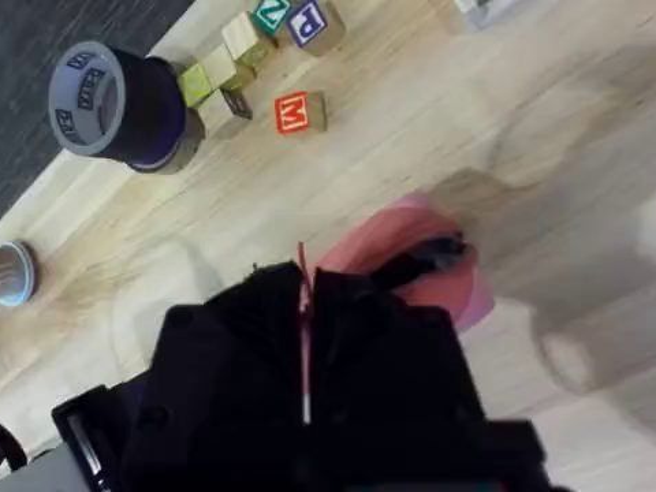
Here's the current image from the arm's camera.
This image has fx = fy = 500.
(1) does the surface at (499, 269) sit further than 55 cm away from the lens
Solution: no
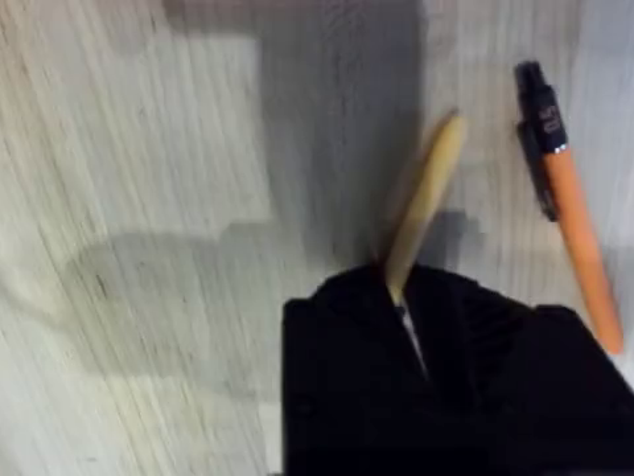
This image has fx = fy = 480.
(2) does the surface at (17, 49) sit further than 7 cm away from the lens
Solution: yes
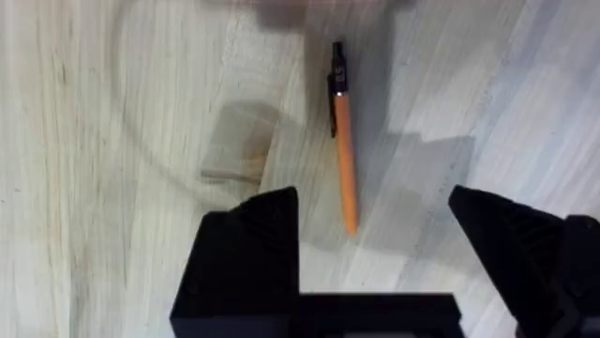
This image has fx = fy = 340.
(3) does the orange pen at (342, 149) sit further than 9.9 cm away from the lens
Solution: yes
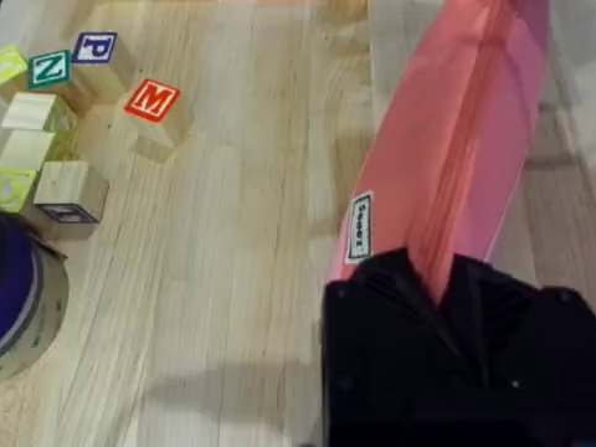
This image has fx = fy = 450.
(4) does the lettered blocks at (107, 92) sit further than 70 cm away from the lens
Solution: no
